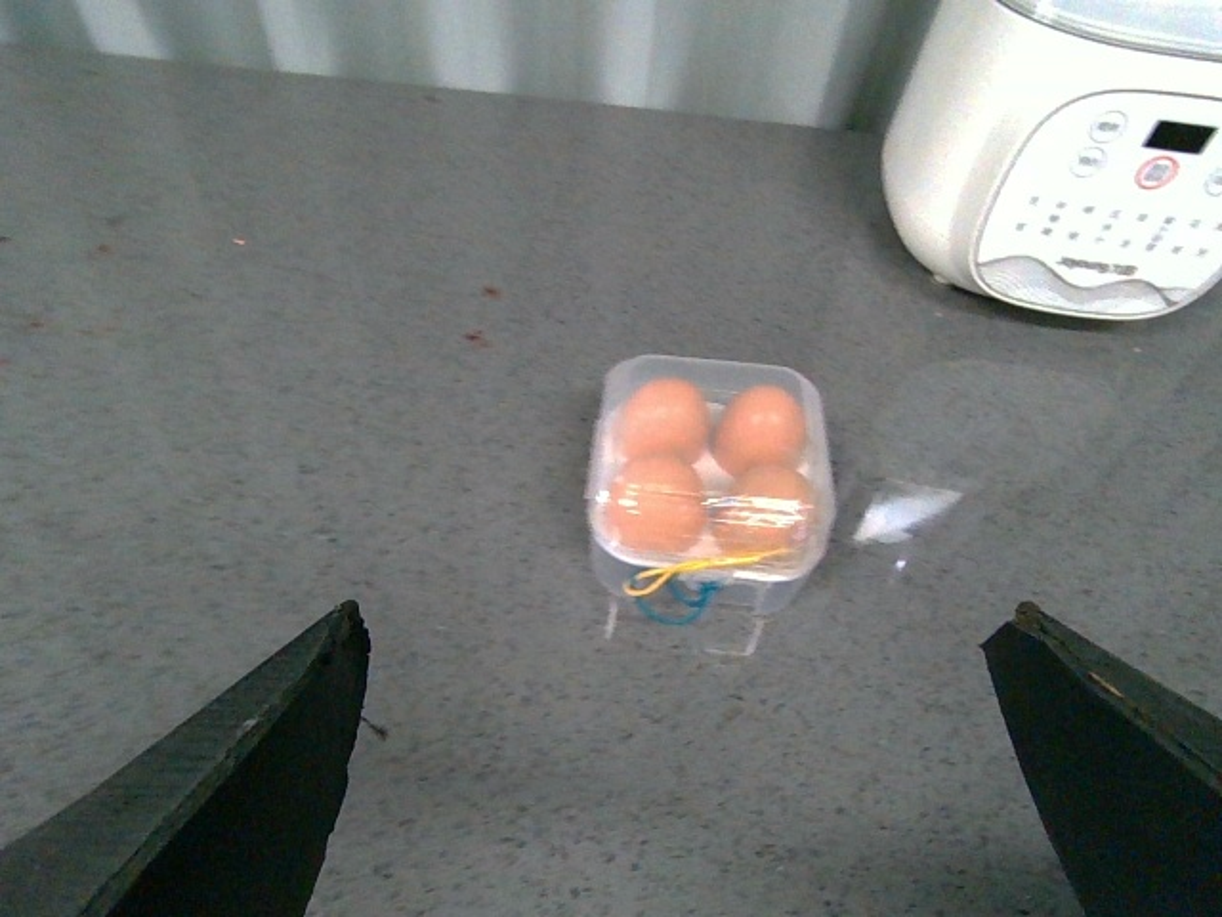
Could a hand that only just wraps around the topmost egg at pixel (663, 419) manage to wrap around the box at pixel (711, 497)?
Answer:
no
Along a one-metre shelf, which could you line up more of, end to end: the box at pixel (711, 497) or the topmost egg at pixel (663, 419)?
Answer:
the topmost egg
